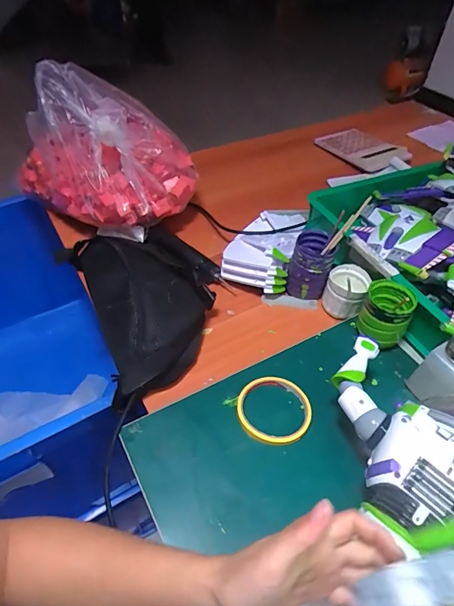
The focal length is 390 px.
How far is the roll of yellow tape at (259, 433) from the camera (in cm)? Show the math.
Opposite edges: (235, 410), (312, 410)
Physical span ≈ 9.4 cm
Span in pixels = 312 - 235 = 77 px
Distance from the camera = focal length · physical span / span in pixels = 390 · 9.4 / 77 = 47.6 cm
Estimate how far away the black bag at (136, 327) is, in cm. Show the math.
Opposite edges: (95, 235), (155, 391)
Physical span ≈ 25.0 cm
Span in pixels = √((155 - 95)² + (391 - 235)²) = 167 px
Distance from the camera = focal length · physical span / span in pixels = 390 · 25.0 / 167 = 58.4 cm
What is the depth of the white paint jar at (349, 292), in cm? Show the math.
Opposite edges: (355, 264), (334, 319)
Physical span ≈ 9.0 cm
Span in pixels = √((355 - 334)² + (319 - 264)²) = 59 px
Distance from the camera = focal length · physical span / span in pixels = 390 · 9.0 / 59 = 59.5 cm
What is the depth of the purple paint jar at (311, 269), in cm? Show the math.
Opposite edges: (322, 231), (300, 299)
Physical span ≈ 11.3 cm
Span in pixels = √((322 - 300)² + (299 - 231)²) = 71 px
Distance from the camera = focal length · physical span / span in pixels = 390 · 11.3 / 71 = 62.1 cm
